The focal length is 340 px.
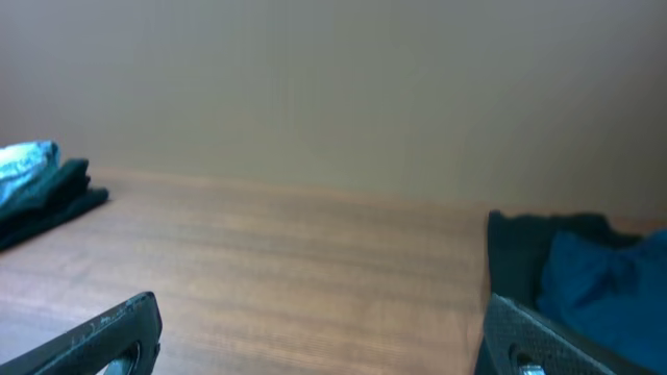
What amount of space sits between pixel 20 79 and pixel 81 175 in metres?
0.319

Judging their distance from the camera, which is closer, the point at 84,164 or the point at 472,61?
the point at 472,61

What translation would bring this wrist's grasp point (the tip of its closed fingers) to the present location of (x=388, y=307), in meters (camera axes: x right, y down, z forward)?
(0.062, 0.096, 0.268)

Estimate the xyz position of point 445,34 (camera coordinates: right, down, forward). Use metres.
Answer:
(0.173, -0.228, 0.506)

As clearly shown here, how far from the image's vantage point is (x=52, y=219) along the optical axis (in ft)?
1.633

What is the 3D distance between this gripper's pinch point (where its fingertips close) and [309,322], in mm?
269

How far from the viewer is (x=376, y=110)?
571mm

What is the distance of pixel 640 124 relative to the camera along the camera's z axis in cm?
50.2

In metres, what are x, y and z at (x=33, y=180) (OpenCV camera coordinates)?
(-0.454, -0.009, 0.513)

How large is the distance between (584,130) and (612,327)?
0.335 metres

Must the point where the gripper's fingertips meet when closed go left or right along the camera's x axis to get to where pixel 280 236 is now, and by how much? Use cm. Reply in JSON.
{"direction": "left", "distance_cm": 7.1}

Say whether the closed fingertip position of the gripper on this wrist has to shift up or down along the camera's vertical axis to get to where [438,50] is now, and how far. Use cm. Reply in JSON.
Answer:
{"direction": "up", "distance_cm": 24.3}

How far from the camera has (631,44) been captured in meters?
0.465

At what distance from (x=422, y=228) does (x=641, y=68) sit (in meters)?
0.380

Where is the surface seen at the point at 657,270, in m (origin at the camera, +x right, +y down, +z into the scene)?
(0.357, 0.092, 0.366)

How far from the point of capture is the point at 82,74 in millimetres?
651

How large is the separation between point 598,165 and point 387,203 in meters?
0.342

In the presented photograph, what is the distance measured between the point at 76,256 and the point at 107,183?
260 mm

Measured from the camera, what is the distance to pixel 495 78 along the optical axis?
1.694 feet

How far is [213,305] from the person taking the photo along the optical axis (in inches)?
14.17

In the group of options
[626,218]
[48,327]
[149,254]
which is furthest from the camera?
[626,218]

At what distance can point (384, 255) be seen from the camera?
45.0 cm

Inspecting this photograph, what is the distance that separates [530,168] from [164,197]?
634 mm

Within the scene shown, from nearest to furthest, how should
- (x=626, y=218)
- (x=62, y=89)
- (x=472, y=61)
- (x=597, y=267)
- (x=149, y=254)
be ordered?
(x=597, y=267) < (x=149, y=254) < (x=472, y=61) < (x=626, y=218) < (x=62, y=89)

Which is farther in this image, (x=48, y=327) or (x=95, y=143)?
(x=95, y=143)

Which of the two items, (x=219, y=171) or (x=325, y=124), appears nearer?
(x=325, y=124)

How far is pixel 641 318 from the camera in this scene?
0.311m
